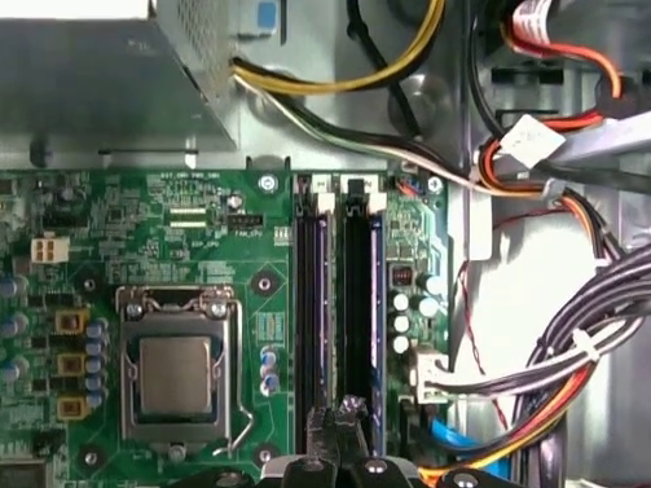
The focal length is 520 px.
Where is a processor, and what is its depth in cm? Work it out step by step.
Pixel: (175, 377)
Endpoints: (175, 337), (175, 417)
Apparent size = 417 - 337 = 80 px
Actual size ≈ 3.4 cm
Depth = focal length * actual size / apparent size = 520 * 3.4 / 80 = 22.1 cm
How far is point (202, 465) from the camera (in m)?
0.221
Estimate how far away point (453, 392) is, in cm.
19.3
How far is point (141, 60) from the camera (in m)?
0.101
